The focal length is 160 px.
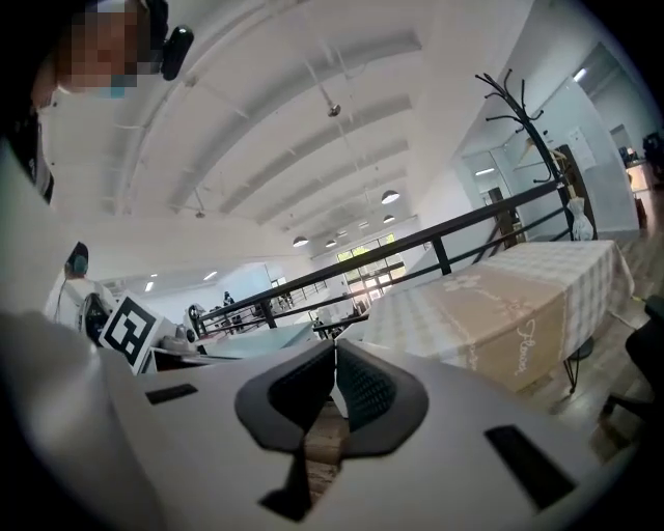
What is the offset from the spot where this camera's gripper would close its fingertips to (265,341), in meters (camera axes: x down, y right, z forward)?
(0.375, -0.378, 0.671)

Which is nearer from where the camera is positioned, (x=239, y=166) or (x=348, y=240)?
(x=239, y=166)

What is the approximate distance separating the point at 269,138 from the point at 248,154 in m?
0.525

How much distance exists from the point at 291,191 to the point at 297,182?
38.1cm

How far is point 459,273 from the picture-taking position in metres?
0.690

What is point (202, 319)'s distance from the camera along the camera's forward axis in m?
1.442

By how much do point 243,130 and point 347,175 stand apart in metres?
2.925

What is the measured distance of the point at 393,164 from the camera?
13.563ft

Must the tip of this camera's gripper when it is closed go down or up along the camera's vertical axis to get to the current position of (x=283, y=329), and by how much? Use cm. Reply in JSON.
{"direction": "down", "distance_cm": 34.7}

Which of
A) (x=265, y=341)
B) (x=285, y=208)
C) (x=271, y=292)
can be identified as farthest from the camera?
(x=285, y=208)

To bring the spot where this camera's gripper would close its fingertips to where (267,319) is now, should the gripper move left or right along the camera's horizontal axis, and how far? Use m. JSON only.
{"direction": "left", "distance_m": 0.575}

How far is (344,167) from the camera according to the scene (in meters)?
3.950

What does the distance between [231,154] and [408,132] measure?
4078mm

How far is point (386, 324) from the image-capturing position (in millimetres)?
522

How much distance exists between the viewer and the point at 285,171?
3401mm

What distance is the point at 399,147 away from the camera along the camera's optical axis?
3.602 meters

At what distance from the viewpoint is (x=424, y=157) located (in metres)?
3.121

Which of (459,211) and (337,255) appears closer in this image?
(459,211)

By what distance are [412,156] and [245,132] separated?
13.674ft

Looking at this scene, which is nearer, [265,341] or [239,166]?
[265,341]

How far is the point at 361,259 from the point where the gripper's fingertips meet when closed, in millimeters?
854

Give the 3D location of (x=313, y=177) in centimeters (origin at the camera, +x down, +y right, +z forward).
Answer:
(-237.8, -57.7, 399.3)

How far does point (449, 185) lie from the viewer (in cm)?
294.9

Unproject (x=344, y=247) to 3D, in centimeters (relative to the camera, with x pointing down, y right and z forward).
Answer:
(-67.7, 40.4, 623.4)

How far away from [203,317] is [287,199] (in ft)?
13.154

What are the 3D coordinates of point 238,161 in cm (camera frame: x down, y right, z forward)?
(-209.1, -195.9, 256.2)

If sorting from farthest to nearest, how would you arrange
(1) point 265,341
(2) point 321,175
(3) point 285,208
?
(3) point 285,208, (2) point 321,175, (1) point 265,341
